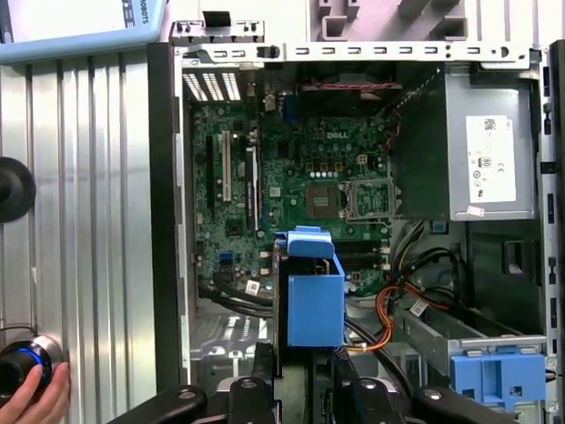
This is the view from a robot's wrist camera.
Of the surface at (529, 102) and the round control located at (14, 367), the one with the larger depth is the round control located at (14, 367).
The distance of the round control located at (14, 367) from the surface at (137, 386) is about 140 millimeters.
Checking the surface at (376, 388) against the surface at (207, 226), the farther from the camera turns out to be the surface at (207, 226).
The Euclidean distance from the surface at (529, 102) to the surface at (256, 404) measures 355 millimeters.
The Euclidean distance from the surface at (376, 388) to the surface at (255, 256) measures 347 millimeters.
